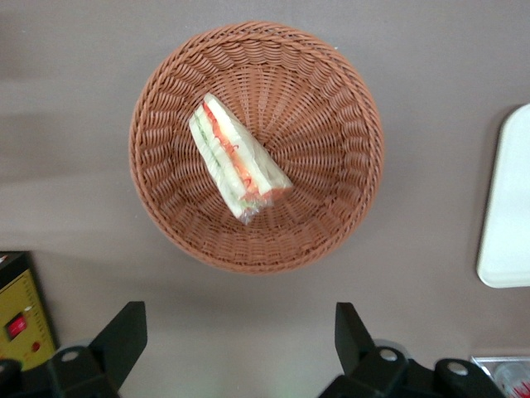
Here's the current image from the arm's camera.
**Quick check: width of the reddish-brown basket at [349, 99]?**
around 29 cm

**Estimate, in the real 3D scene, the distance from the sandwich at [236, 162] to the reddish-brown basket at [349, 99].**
around 15 cm

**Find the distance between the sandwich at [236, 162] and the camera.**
around 32 cm

